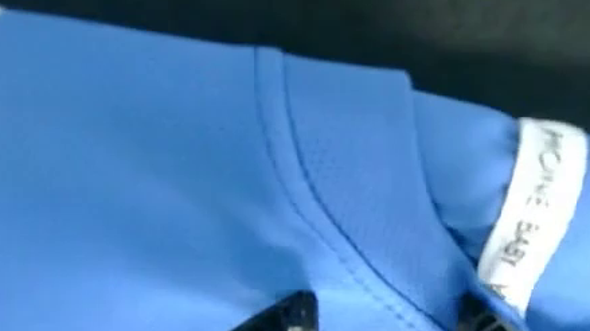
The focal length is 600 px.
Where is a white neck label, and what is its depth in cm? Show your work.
Location: (531, 218)
Edges: (508, 303), (559, 123)
Size in the image = sqrt((559 - 508)^2 + (303 - 123)^2) = 187 px
True size: about 3.6 cm
Distance = focal length * true size / size in the image = 600 * 3.6 / 187 = 11.6 cm
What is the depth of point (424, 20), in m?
0.111
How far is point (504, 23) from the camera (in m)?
0.112
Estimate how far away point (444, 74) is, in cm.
11.5
